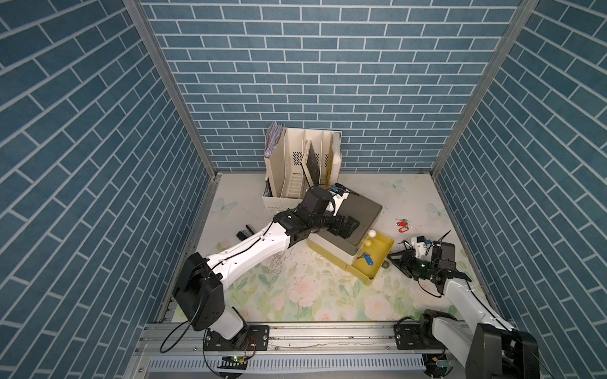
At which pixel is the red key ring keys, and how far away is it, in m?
(403, 223), 1.046 m
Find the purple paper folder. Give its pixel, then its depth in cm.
(274, 132), 96.5 cm
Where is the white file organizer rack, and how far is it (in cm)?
(301, 159), 99.3 cm
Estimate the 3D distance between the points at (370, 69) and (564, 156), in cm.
63.3
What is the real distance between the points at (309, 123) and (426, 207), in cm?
67.4
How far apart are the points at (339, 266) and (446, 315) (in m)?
0.378
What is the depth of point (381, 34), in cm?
78.0
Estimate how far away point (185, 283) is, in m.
0.444
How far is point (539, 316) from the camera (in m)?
0.692
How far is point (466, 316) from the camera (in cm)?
51.5
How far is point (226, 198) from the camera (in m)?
1.123
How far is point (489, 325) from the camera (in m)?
0.447
